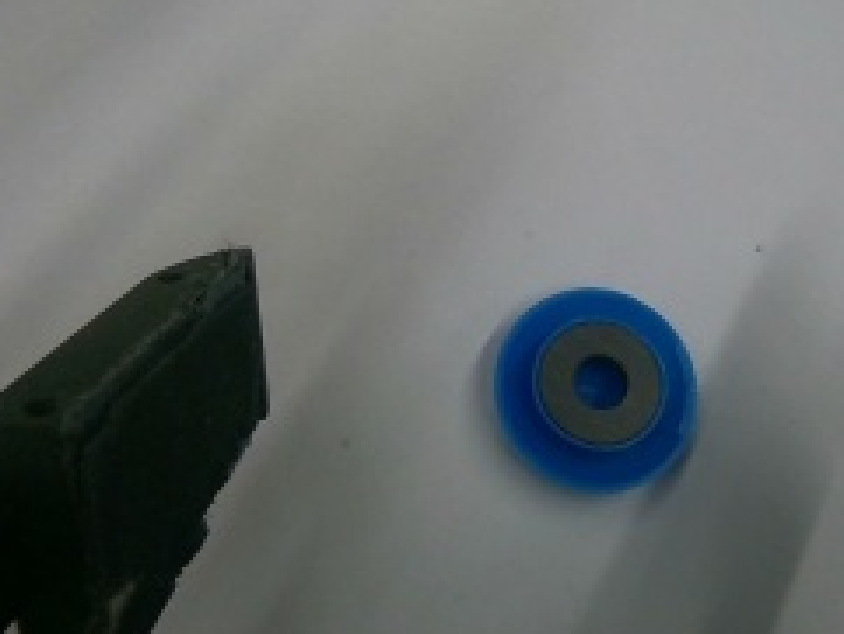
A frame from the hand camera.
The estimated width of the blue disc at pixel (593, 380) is 3 centimetres.
